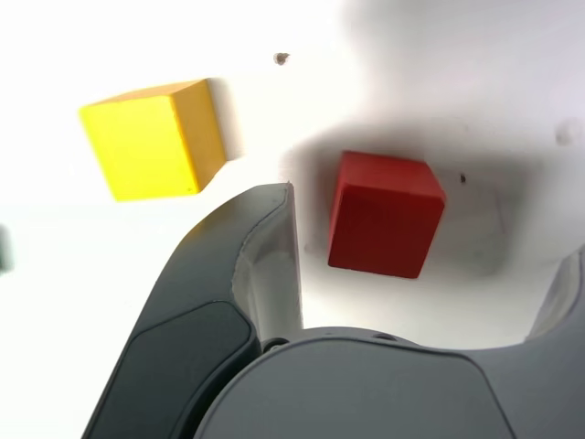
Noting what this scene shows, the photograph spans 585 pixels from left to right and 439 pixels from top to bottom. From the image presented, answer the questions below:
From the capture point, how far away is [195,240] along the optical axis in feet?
0.307

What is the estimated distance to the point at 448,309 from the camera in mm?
209

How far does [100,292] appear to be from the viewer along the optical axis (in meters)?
0.239

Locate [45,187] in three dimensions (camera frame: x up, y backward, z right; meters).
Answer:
(0.019, -0.203, -0.140)

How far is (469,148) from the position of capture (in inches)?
6.39

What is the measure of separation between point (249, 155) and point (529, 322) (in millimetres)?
186

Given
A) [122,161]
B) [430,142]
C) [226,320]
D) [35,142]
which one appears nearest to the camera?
[226,320]

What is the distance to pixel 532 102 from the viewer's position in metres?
0.149

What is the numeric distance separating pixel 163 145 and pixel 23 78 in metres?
0.098

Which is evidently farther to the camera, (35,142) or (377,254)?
(35,142)

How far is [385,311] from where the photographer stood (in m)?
0.215

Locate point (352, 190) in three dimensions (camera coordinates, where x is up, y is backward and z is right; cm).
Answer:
(1.1, -13.5, 2.4)

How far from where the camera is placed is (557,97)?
0.147 metres

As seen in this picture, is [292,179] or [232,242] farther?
[292,179]

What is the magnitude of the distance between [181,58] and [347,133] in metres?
0.082

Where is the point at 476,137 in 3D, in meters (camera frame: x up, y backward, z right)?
(0.037, -0.159, 0.084)

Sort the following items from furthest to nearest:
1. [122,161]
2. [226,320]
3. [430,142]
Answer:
1. [430,142]
2. [122,161]
3. [226,320]

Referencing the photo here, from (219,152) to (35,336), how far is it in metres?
0.228

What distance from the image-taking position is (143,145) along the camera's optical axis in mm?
138

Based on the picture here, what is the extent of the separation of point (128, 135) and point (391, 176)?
4.14 inches

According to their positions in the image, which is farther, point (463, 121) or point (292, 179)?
point (292, 179)

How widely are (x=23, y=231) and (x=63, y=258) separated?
1.11 inches

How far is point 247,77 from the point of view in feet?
0.522
